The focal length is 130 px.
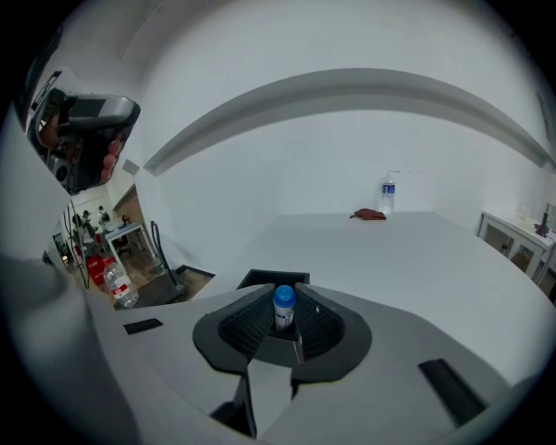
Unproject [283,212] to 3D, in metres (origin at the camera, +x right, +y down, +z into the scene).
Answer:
(0.020, -0.046, 0.772)

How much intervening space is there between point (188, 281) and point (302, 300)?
2071 millimetres

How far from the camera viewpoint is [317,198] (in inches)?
27.02

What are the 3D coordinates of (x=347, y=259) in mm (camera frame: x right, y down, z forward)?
(194, 114, 350)

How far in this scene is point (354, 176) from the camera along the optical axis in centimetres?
58.8

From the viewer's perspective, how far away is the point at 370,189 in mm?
585

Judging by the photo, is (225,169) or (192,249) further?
(192,249)

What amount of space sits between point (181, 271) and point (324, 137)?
2.333m

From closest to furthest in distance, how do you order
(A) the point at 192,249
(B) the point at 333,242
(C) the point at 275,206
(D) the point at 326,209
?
(B) the point at 333,242 → (D) the point at 326,209 → (C) the point at 275,206 → (A) the point at 192,249

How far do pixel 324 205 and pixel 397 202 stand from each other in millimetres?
405

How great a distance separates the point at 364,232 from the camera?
46.0cm

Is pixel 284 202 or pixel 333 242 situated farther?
pixel 284 202

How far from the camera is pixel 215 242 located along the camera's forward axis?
1070mm

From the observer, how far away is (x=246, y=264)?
41.0 cm

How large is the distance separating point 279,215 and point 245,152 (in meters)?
0.428

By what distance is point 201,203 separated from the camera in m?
0.957

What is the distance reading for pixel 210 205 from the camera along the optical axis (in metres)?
0.930

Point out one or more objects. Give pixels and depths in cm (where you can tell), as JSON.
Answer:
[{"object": "blue cap", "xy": [284, 305], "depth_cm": 9.7}, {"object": "holder", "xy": [261, 279]}]
